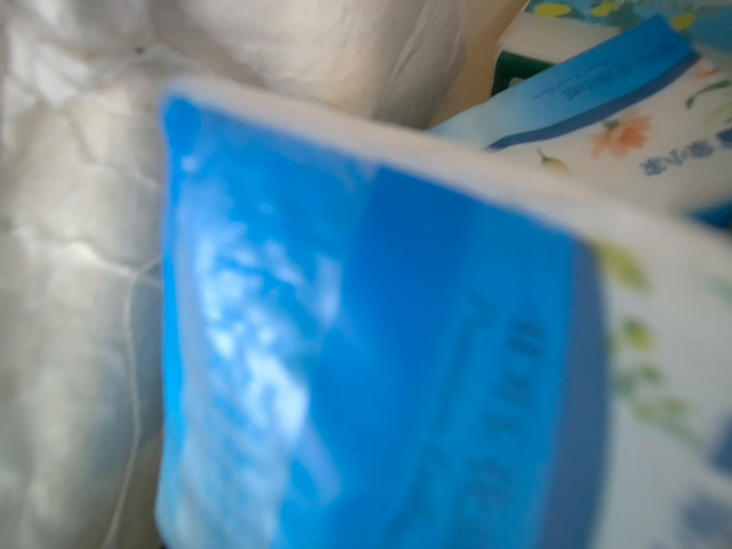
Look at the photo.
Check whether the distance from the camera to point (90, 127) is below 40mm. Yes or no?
no

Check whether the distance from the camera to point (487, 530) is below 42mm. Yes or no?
no

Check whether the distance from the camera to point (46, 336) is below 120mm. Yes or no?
yes

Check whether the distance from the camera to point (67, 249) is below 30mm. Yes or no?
no

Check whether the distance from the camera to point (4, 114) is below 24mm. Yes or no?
no

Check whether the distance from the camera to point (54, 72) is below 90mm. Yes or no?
yes

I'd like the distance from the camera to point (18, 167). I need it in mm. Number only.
53

